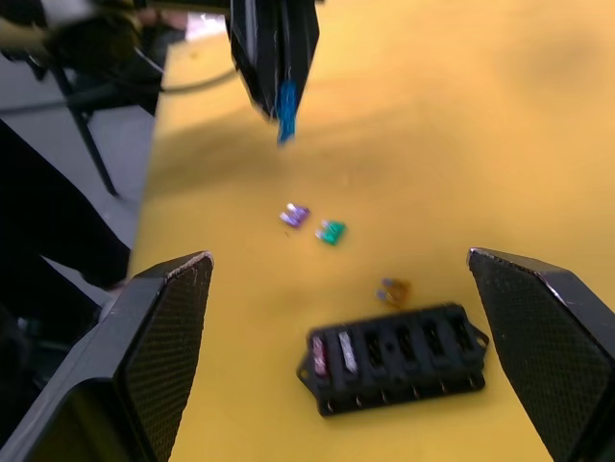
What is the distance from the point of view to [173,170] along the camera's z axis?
34.8 centimetres

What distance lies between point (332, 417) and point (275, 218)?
0.148 meters

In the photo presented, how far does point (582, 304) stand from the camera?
0.067 m

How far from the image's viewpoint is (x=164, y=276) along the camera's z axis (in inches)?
2.97

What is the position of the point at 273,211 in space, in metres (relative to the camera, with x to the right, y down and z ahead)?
(-0.029, -0.015, 0.298)

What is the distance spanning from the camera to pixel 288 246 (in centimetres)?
27.6

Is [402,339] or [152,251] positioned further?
[152,251]

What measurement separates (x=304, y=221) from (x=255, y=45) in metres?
0.168

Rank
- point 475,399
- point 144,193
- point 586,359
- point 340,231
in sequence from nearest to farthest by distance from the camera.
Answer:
point 586,359 < point 475,399 < point 340,231 < point 144,193

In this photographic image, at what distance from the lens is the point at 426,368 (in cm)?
19.0

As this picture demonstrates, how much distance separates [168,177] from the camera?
34.4 cm

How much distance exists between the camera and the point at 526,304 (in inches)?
3.10

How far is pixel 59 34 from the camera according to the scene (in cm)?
27.1

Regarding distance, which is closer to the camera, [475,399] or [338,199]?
[475,399]

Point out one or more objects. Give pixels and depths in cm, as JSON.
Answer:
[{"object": "grey fuse", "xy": [348, 353], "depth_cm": 19.7}]

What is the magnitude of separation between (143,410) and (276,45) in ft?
0.396

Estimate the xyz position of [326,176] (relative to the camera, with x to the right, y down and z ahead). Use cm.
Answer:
(1.3, -4.4, 30.8)
